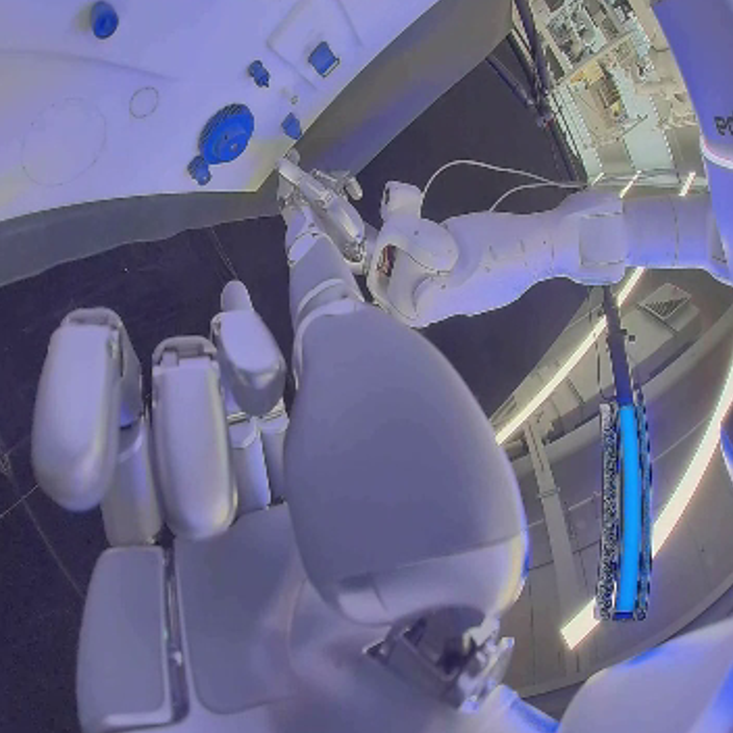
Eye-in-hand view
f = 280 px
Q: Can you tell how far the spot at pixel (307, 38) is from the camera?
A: ~17.5cm
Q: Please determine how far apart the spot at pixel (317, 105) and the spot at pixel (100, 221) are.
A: ~28.2cm
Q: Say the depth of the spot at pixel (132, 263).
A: ~56.0cm
